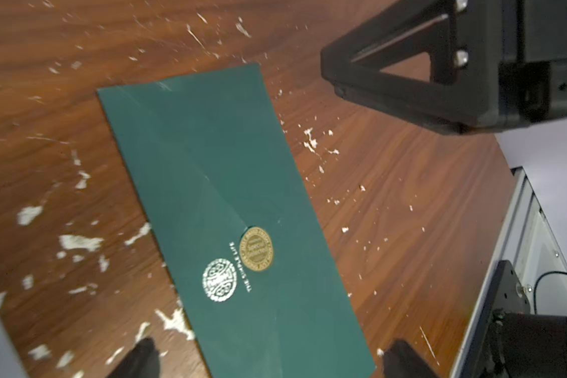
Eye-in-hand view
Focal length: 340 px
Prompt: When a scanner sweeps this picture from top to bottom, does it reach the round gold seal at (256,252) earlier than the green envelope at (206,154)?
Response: no

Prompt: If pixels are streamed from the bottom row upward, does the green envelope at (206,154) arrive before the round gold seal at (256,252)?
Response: no

